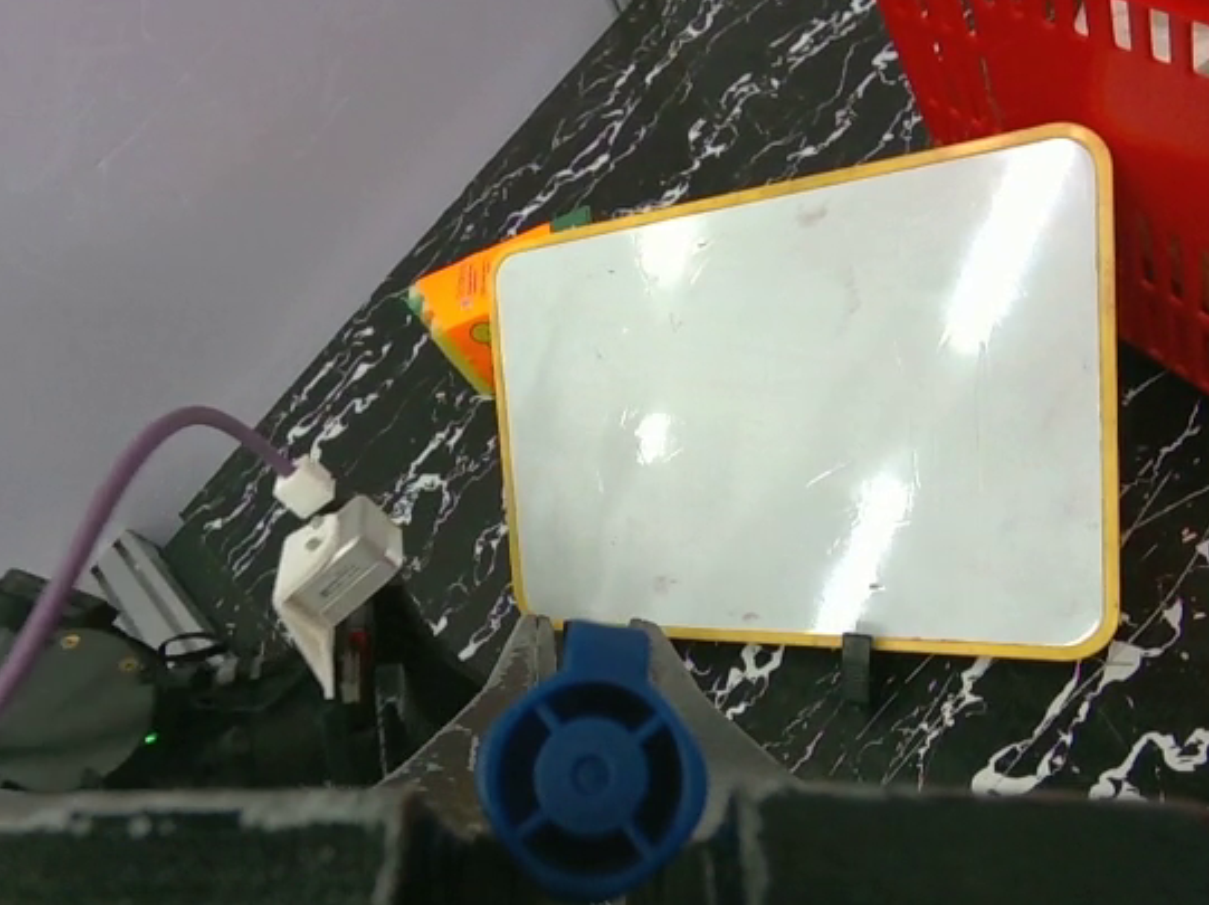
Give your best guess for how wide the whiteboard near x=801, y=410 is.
20.8 cm or so.
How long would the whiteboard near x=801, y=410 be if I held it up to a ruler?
It measures roughly 29.4 cm.
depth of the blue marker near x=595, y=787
Around 6.7 cm.
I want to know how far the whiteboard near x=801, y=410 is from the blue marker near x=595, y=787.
Close to 35.0 cm.
